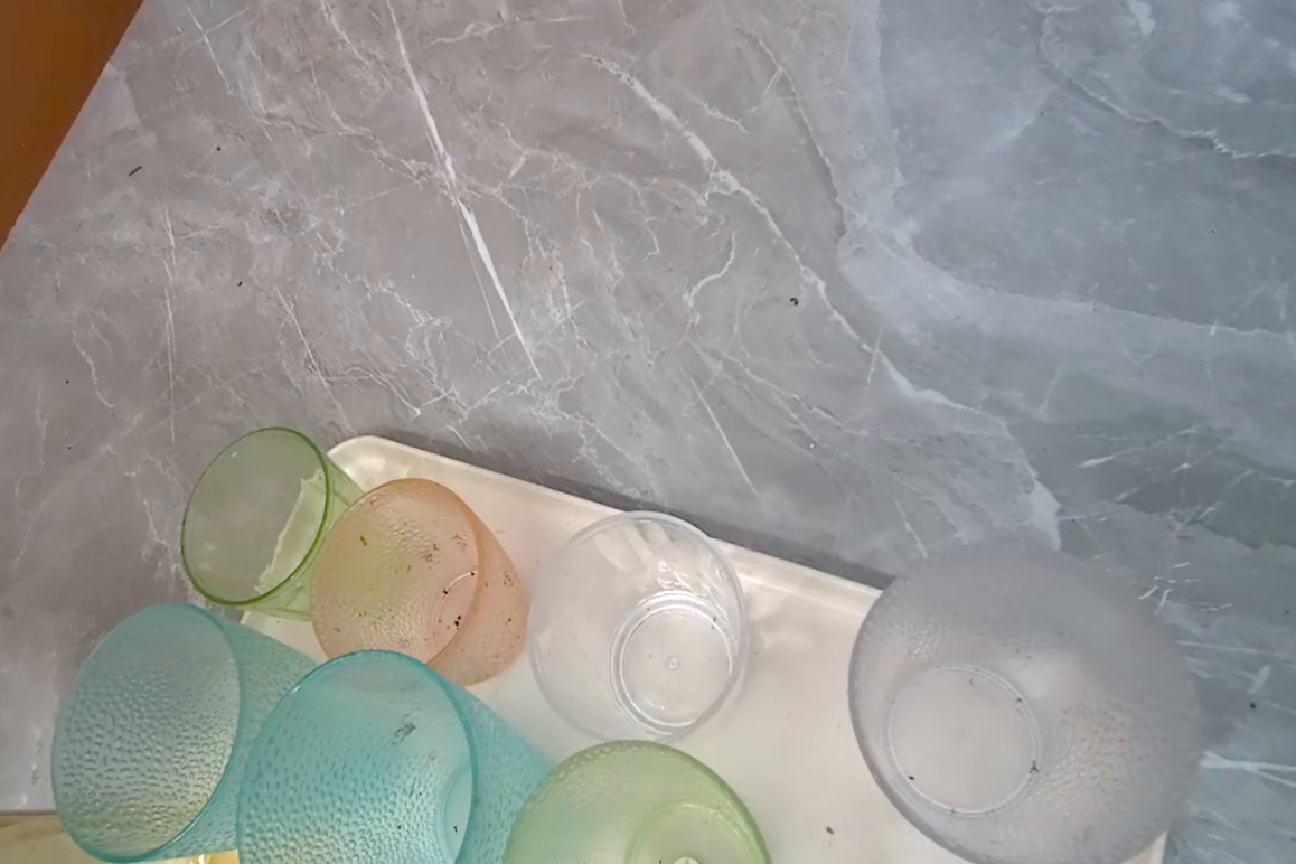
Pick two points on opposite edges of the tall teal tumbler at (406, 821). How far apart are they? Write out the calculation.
Physical size ≈ 8.2 cm
Edges: (249, 761), (501, 858)
Size in the image = √((501 − 249)² + (858 − 761)²) = 270 px
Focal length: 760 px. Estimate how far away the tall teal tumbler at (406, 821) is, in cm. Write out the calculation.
Distance = focal length × physical size / size in the image = 760 × 8.2 / 270 = 23.1 cm
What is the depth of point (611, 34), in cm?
45.5
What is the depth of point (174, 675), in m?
0.256
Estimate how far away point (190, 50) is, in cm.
59.8
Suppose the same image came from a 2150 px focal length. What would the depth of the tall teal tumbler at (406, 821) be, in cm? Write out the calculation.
Distance = focal length × physical size / size in the image = 2150 × 8.2 / 270 = 65.3 cm
